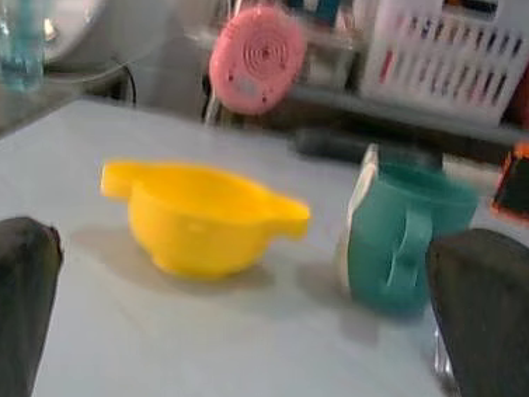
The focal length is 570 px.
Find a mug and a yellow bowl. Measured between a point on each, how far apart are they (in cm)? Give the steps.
Mug: pixel (407, 230), depth: about 34.0 cm
Yellow bowl: pixel (202, 216), depth: about 34.1 cm
Offset in the image plane: about 12.3 cm
Depth offset = 34.1 - 34.0 = 0.1 cm
Straight-line distance = sqrt(offset in the image plane^2 + depth offset^2) = sqrt(12.3^2 + 0.1^2) = 12.3 cm
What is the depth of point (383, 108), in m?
0.837
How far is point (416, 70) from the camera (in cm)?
81.6
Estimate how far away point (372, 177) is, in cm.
36.7
